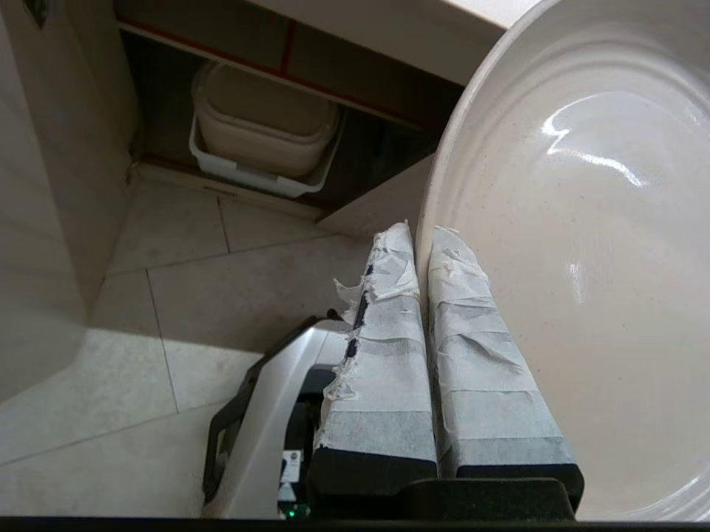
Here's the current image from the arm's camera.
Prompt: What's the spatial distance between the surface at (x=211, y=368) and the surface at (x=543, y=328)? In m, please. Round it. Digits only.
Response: 1.03

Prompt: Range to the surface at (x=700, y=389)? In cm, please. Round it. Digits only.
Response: 16

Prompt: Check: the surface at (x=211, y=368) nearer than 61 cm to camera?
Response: Nope.

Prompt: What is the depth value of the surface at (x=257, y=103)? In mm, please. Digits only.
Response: 778

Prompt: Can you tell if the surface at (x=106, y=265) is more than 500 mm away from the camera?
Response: Yep.

